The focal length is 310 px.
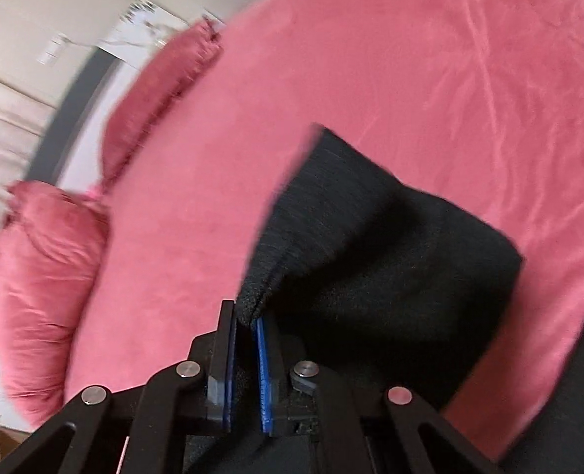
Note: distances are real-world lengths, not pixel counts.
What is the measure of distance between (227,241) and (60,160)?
4.796ft

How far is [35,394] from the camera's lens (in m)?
0.64

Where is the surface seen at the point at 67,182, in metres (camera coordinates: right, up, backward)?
(-1.191, 0.291, -1.289)

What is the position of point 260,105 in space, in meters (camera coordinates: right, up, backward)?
(-0.051, 0.231, -0.501)

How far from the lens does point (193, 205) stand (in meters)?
0.53

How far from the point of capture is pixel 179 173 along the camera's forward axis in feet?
2.06

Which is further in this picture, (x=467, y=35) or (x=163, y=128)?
(x=163, y=128)

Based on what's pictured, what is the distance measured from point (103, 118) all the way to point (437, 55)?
1.71 m

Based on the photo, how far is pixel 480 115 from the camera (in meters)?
0.24

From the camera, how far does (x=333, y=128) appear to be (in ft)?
1.21

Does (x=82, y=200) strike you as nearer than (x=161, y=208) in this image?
No

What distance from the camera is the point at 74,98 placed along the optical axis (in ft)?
4.10

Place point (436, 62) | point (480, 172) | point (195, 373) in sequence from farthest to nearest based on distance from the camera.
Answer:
1. point (436, 62)
2. point (480, 172)
3. point (195, 373)

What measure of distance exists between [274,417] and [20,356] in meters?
1.08

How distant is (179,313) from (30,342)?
27.83 inches

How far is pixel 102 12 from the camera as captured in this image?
4.329ft

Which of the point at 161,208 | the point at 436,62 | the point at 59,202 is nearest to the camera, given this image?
the point at 436,62

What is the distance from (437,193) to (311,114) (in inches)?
8.85

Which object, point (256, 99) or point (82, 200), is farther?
point (82, 200)

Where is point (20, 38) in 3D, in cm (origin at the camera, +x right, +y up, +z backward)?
(-158.3, 121.7, -97.0)

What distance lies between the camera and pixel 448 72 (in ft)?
0.92

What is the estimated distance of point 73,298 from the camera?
751 mm

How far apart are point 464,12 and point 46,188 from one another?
1.40 meters
